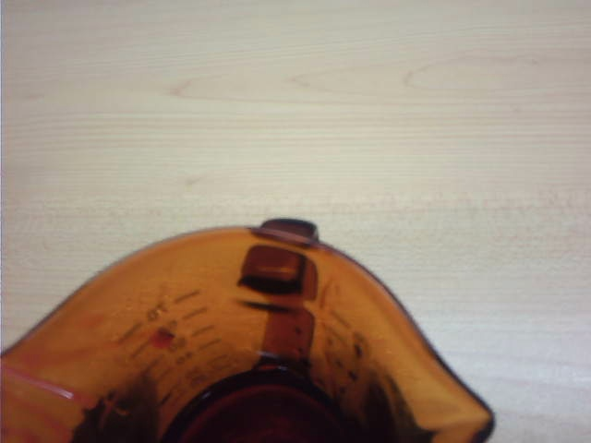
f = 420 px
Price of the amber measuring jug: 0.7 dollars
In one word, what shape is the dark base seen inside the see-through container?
Round
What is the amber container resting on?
The amber container is on a pale wooden surface.
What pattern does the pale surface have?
Light wood grain
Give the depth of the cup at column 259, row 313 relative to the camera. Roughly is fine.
From the viewpoint of this photo, the cup at column 259, row 313 is 9 centimetres away.
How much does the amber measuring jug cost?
0.7 dollars
